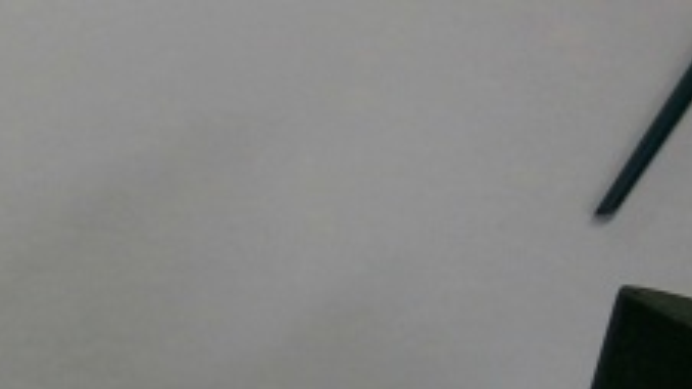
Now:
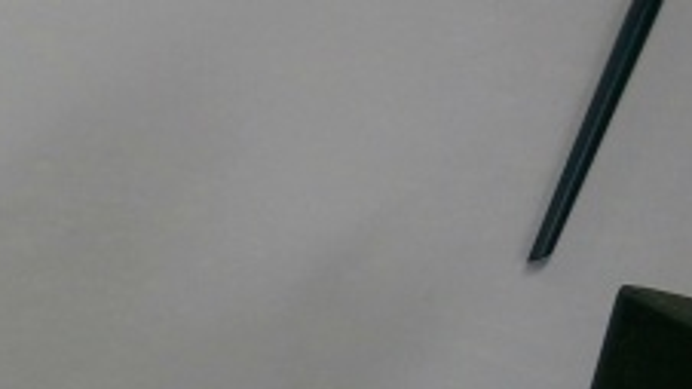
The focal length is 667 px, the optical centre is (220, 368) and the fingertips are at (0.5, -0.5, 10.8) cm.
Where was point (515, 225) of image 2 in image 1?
[587, 183]
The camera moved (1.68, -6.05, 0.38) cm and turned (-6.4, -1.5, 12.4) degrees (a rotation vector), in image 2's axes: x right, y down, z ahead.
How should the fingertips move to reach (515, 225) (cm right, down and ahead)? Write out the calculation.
In image 1: (587, 183)
Lens distortion: small
Without the rotation = (587, 183) rotated by (6.4, 1.5, -12.4) degrees = (568, 14)
Parallax in y = 14 - 225 = -211 px
Pixels from centre = 14 - 368 = -354 px
Depth = (focal length * move down - pixels from centre * move ahead) / parallax = (667 * (-6.05) - (-354) * 0.38) / (-211) = (-4035.35 - (-134.52)) / (-211) = -3900.83 / (-211) = 18.5 cm
Right of the camera = (x - centre x) * depth / focal length = (515 - 220) * 18.5 / 667 = 8.2 cm
Down from the camera = (y - centre y) * depth / focal length = (225 - 368) * 18.5 / 667 = -4.0 cm
From the fingertips = (right, down, depth) - fingertips = (8.2, -4.0, 18.5) - (0.5, -0.5, 10.8) = (7.7, -3.5, 7.7) cm
Between the fingers? no
